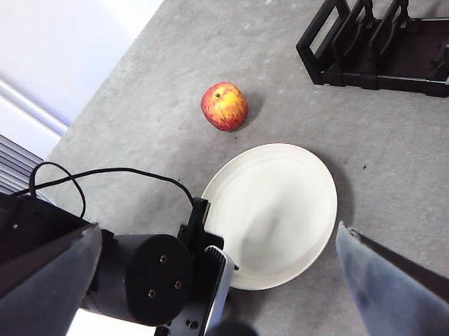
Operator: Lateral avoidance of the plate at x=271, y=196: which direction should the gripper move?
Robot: left
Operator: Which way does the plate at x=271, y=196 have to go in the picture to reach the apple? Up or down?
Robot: up
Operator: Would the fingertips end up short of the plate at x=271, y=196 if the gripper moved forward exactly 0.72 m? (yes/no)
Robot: no
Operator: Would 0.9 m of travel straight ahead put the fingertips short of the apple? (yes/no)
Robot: no
